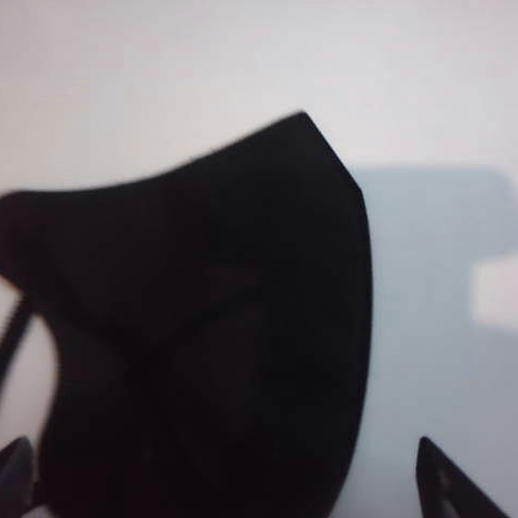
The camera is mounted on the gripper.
From the wrist camera view, how far is the mask at x=219, y=345 from the fingertips?
1.6 in.
